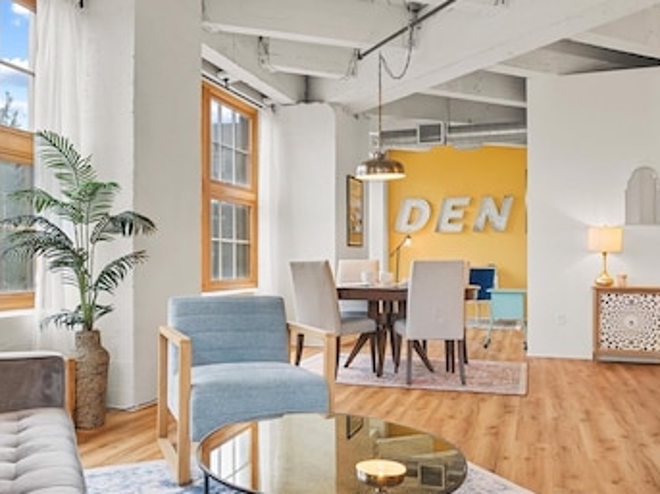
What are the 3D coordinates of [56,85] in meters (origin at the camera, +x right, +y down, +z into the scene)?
(-1.69, -1.00, 4.17)

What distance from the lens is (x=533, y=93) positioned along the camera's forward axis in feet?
22.2

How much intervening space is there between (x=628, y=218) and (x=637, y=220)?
3.4 inches

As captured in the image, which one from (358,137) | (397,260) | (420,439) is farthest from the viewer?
(397,260)

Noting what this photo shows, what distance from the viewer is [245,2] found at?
5.38 meters

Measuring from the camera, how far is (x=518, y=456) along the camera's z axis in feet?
11.0

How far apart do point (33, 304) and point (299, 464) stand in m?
3.01

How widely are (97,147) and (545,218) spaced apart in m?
4.40

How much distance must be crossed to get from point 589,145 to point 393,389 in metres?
3.30

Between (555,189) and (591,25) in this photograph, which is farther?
(555,189)

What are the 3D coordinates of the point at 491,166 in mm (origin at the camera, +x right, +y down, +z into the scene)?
(2534, -1261, 10501)

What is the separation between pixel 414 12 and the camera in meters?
6.07

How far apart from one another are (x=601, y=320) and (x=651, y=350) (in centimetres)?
51

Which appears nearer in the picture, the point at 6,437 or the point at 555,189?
the point at 6,437

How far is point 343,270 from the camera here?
703 cm

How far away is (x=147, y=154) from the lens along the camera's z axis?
14.6ft

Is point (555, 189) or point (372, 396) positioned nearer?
point (372, 396)

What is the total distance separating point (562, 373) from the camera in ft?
18.7

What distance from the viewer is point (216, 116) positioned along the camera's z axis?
6567 mm

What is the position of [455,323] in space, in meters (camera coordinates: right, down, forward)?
(0.98, 0.60, 5.20)

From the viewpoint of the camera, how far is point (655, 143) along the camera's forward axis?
20.8 ft

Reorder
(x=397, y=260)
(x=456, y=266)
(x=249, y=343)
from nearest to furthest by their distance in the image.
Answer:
1. (x=249, y=343)
2. (x=456, y=266)
3. (x=397, y=260)

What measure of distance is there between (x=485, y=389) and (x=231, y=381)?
108 inches
